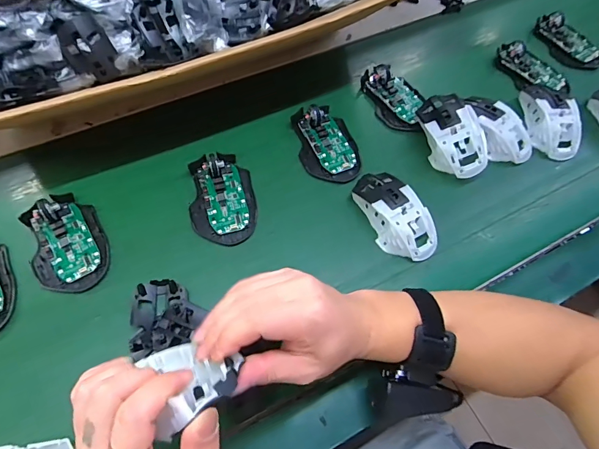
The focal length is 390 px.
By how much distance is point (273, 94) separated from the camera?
760 mm

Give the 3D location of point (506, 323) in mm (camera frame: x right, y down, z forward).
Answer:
(176, 84, 330)

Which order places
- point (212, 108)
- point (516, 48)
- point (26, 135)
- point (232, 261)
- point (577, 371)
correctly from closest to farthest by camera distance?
point (577, 371) < point (232, 261) < point (26, 135) < point (516, 48) < point (212, 108)

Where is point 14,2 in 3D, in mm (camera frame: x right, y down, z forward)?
(-285, -223, 382)

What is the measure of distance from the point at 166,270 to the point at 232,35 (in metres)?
0.295

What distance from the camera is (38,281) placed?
38.8cm

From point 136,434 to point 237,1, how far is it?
47.1 centimetres

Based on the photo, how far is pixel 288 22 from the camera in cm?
49.9

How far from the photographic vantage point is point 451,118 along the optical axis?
466 millimetres

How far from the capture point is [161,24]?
42.5cm

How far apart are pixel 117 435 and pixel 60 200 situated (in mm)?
304

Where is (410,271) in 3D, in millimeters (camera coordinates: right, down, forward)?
(122, 52, 428)

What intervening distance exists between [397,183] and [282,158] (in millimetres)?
144

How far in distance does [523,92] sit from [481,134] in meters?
0.134

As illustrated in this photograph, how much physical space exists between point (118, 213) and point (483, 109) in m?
0.462

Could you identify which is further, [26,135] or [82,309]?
[26,135]

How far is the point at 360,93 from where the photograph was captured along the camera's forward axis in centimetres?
55.0

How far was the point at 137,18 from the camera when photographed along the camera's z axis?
1.333 ft

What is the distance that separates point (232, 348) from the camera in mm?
257

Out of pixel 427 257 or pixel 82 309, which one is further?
pixel 427 257

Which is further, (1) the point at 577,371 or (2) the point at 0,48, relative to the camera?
(2) the point at 0,48

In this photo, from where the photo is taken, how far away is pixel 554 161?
1.658 ft

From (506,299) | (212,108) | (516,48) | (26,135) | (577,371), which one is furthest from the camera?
(212,108)
